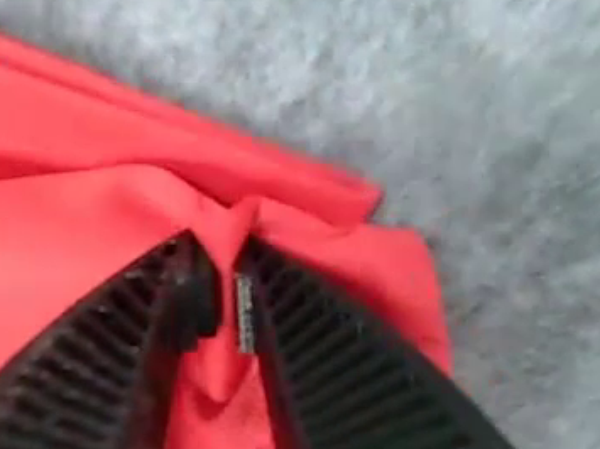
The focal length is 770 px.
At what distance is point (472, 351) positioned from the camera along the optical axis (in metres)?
0.144

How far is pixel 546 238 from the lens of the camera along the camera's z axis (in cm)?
12.9

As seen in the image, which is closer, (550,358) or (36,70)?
(36,70)

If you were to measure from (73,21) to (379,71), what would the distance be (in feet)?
0.150

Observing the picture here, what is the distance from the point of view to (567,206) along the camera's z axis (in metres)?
0.126

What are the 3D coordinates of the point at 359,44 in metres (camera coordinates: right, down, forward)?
(0.009, -0.026, 0.111)

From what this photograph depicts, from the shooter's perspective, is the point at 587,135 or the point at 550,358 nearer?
the point at 587,135

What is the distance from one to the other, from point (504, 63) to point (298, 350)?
5.1 centimetres

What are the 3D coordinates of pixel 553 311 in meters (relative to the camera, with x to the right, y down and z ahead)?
(0.044, 0.015, 0.138)

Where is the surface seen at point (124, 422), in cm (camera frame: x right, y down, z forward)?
(-2.0, 2.3, 9.1)

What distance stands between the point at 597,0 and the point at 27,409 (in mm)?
92

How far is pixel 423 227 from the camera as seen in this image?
0.422 feet

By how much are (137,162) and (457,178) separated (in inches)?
1.99

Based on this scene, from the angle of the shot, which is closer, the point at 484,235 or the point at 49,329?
the point at 49,329

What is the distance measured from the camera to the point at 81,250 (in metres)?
0.124

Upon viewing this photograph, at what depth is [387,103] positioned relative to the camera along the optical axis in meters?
0.116

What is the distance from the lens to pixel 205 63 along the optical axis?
0.113 meters

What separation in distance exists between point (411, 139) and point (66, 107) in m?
0.053

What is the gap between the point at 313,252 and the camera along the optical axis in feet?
0.402

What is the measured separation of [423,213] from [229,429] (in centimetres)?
5.3

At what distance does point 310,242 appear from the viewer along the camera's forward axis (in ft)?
0.402
